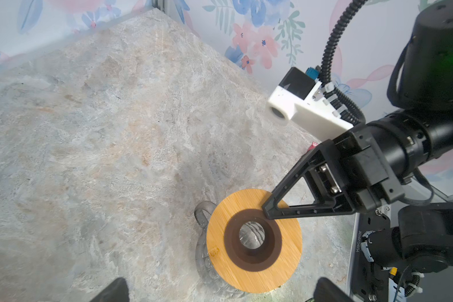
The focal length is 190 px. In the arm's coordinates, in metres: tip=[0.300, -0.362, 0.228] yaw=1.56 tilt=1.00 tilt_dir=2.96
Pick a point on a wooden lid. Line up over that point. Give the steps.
Wooden lid: pixel (258, 269)
Spot straight below the gripper: (182, 292)
Error right in the image ≈ 0.069 m
Error up in the image ≈ 0.019 m
Image right, in the arm's axes = (cos(yaw), sin(yaw)) = (cos(1.56), sin(1.56)) = (0.011, 1.000)
Image up, in the arm's axes = (-sin(yaw), cos(yaw)) = (-1.000, 0.011)
Move = error right × image right + error up × image up = 0.069 × (0.011, 1.000) + 0.019 × (-1.000, 0.011) = (-0.018, 0.069) m
New position = tip + move = (0.300, -0.362) + (-0.018, 0.069) = (0.282, -0.293) m
Distance to move = √((-0.018)² + 0.069²) = 0.071 m
Lined up before moving (within 0.02 m)? 0.071 ≥ 0.02, so no
